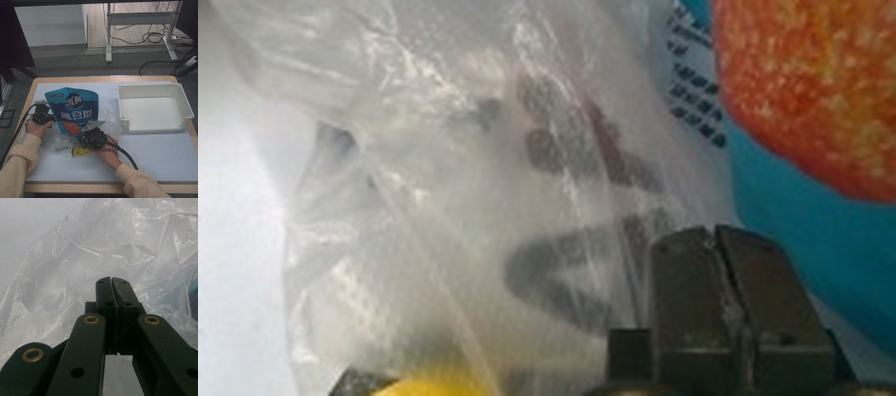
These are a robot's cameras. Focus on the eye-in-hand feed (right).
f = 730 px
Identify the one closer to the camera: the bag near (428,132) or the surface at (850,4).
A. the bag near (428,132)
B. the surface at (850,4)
B
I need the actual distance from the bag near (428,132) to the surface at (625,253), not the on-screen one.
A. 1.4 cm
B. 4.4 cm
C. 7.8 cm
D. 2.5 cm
B
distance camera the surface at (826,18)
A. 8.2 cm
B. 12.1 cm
A
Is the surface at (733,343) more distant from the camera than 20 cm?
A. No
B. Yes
A
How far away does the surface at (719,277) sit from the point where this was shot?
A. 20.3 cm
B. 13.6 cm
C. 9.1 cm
C
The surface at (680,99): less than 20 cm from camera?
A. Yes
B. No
A
